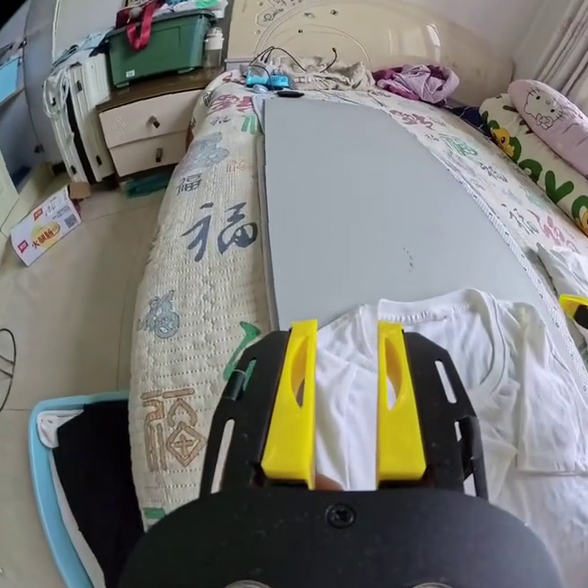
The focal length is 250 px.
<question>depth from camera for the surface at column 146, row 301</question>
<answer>About 33.6 centimetres.</answer>
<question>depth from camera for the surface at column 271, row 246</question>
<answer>About 34.5 centimetres.</answer>
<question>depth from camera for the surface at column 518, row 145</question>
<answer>About 84.1 centimetres.</answer>
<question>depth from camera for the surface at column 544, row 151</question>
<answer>About 72.9 centimetres.</answer>
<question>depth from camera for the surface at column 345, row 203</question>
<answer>About 41.7 centimetres.</answer>
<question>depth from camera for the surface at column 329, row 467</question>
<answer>About 19.3 centimetres.</answer>
